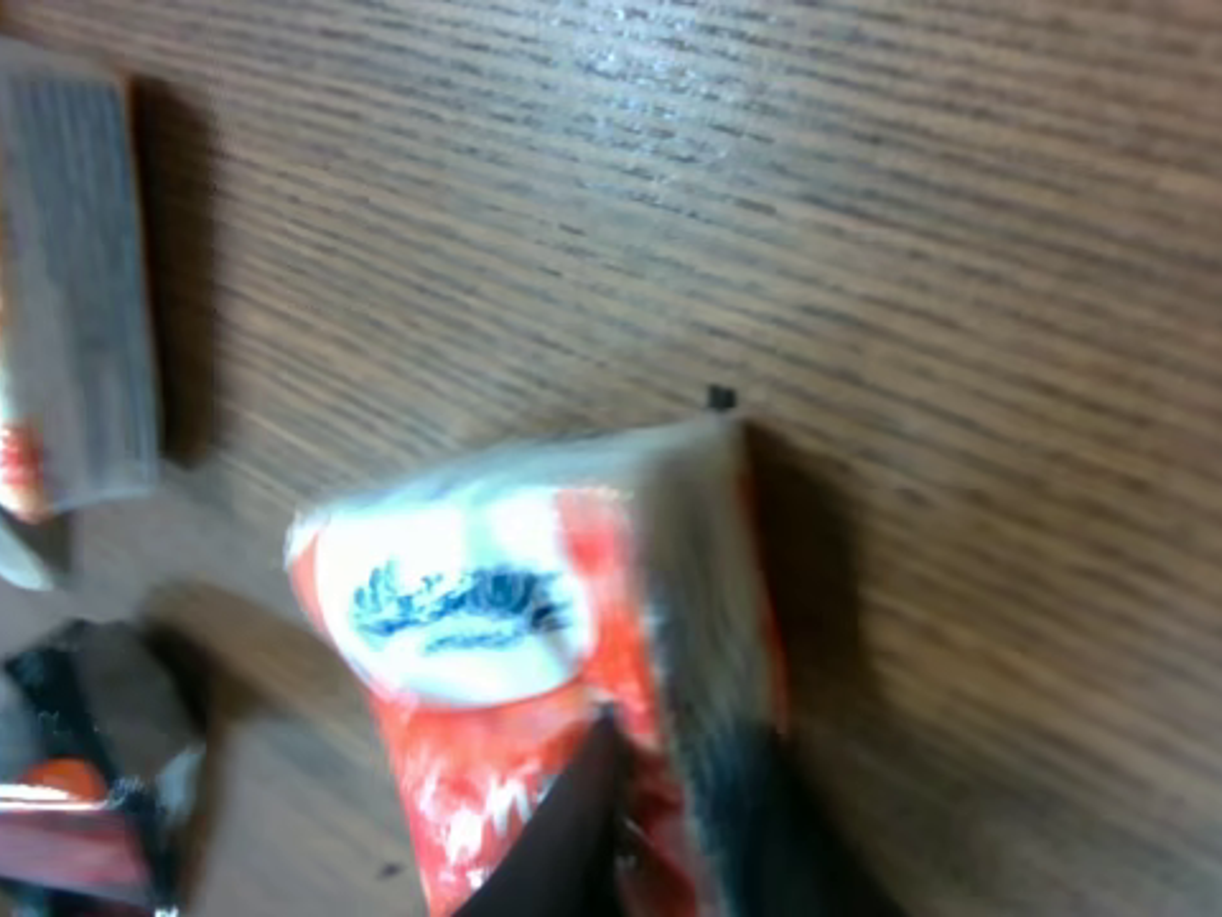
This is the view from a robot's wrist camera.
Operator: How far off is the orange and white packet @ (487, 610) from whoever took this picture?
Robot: Close to 87 mm.
